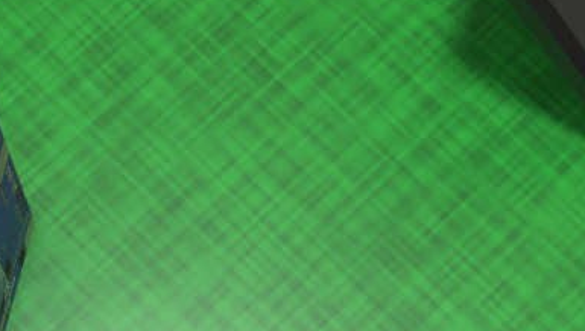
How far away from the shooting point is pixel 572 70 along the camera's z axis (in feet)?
2.385

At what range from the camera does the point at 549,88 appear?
805mm

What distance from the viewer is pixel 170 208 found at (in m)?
0.784

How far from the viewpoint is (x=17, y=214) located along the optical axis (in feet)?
2.430

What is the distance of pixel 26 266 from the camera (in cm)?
77.5
